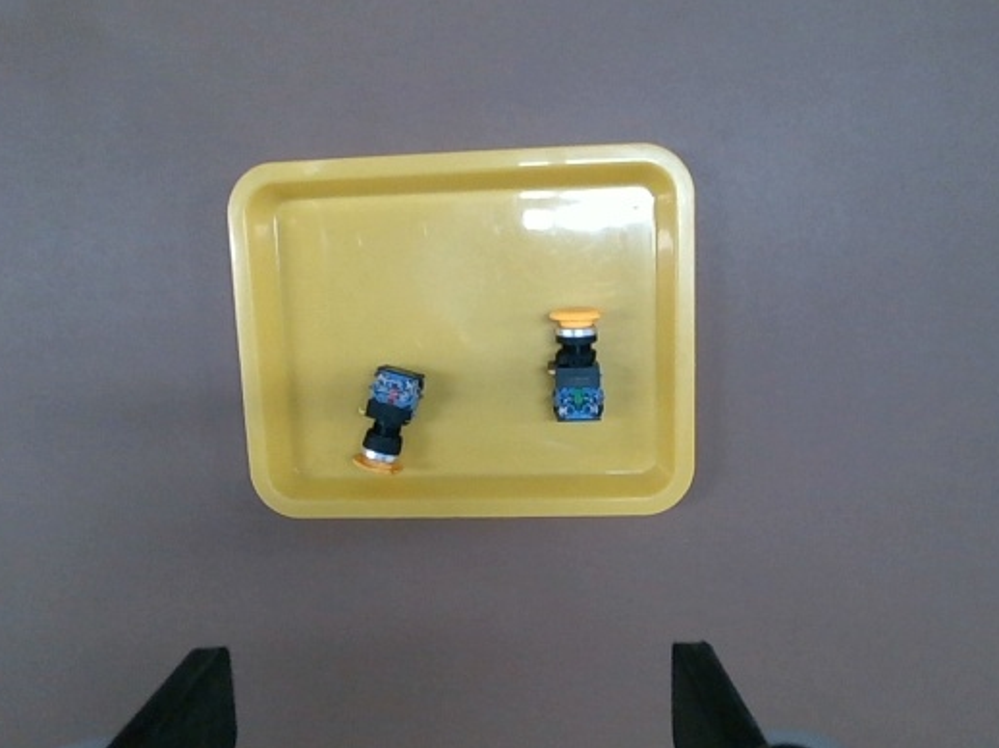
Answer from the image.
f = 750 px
<question>Range to the tray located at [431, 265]? Tell me briefly.</question>
<answer>Looks like 0.558m.</answer>
<question>Where's the tray relative to the claw, left or right? Tell me briefly.</question>
<answer>Confirmed: left.</answer>
<question>Which way, up or down in the wrist camera picture, should the jaws move so they point straight at the tray? Tell me briefly.</question>
<answer>Up.</answer>
